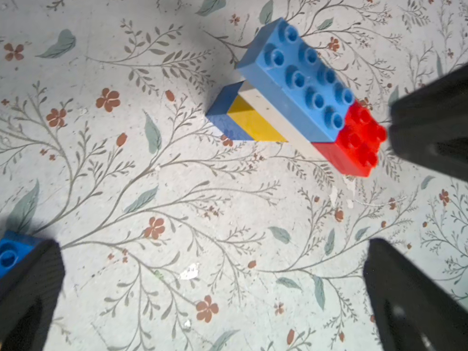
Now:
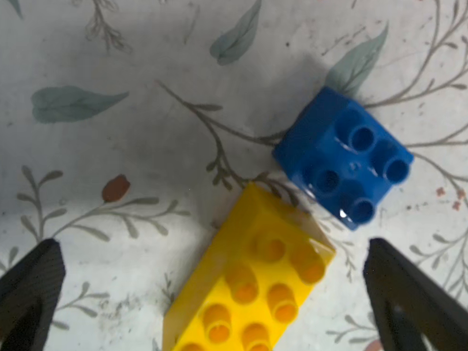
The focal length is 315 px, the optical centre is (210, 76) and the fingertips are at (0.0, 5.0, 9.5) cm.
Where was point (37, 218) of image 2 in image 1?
out of view
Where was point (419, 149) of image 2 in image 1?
[86, 238]
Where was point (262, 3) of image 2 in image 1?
out of view
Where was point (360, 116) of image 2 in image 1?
[16, 252]
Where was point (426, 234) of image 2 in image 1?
[112, 286]
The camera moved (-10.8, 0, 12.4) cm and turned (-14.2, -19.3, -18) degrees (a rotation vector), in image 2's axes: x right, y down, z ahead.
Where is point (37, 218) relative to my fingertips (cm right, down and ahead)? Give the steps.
In image 1: out of view, so can't triangulate
Depth ~ 11.2 cm
Right of the camera ~ -6.2 cm
Down from the camera ~ 4.7 cm
Offset = (right, down, depth) - fingertips = (-6.2, 4.7, 11.2) - (0.0, 5.0, 9.5) = (-6.2, -0.3, 1.7) cm
If I closed now, would that point be between the fingertips? no
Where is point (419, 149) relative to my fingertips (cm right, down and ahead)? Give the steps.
In image 1: (86, 238)
Lens distortion: small
Without the rotation = (86, 238) rotated by (14.2, 19.3, 18) degrees = (176, 118)
Disparity in x = 176 - 419 = -243 px
Pixels from centre = 176 - 210 = -34 px
Depth = (focal length * move right - pixels from centre * move ahead) / disparity = (315 * (-10.8) - (-34) * 12.4) / (-243) = (-3402 - (-421.6)) / (-243) = -2980.4 / (-243) = 12.3 cm
Right of the camera ~ 8.2 cm
Down from the camera ~ 2.7 cm
Offset = (right, down, depth) - fingertips = (8.2, 2.7, 12.3) - (0.0, 5.0, 9.5) = (8.2, -2.3, 2.8) cm
If I closed now, would that point be between the fingertips? no
